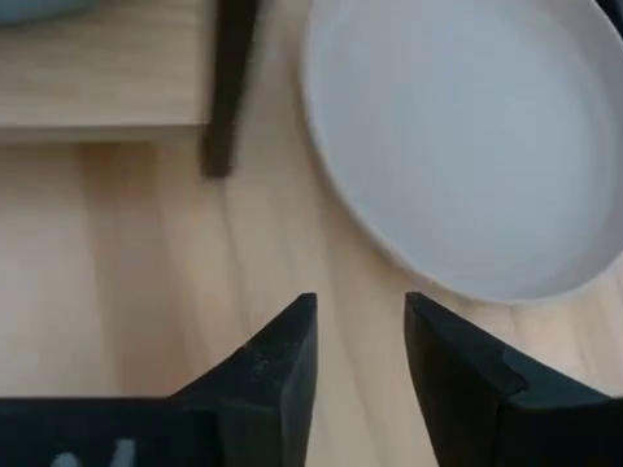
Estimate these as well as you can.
closer: the spot at pixel 388,376 or the greyish white plate located at 480,144	spot at pixel 388,376
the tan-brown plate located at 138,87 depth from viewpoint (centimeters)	no tan-brown plate in view
